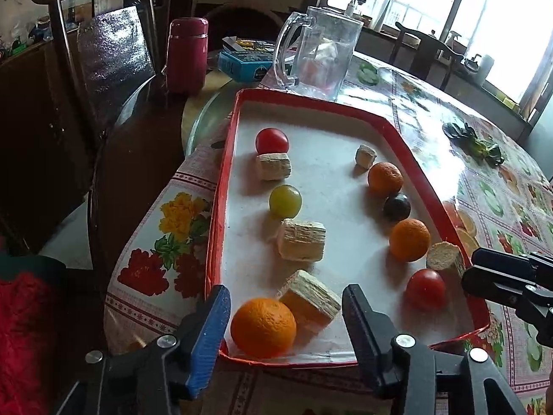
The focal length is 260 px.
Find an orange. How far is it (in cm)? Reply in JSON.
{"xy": [263, 327], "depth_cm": 12.1}
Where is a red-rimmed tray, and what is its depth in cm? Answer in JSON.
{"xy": [222, 182], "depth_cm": 18.2}
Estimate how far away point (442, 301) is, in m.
0.16
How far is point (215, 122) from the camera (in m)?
0.30
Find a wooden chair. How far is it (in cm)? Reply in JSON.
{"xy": [99, 51], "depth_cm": 36.3}
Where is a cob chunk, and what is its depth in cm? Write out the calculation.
Pixel: (309, 305)
Edges: (285, 282), (332, 321)
Apparent span = sqrt((332 - 285)^2 + (321 - 282)^2) = 61 px
Real span ≈ 3.5 cm
Depth = focal length * real span / apparent span = 260 * 3.5 / 61 = 14.9 cm
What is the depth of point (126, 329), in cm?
14.2
